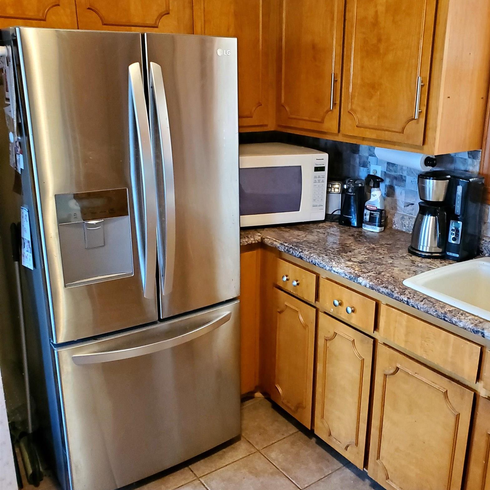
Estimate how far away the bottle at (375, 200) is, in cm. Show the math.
Edges: (376, 175), (372, 231)
Real span ~ 26.7 cm
Span in the image = sqrt((376 - 372)**2 + (231 - 175)**2) = 56 px
Focal length ~ 540 px
Distance = focal length * real span / span in the image = 540 * 26.7 / 56 = 257.5 cm
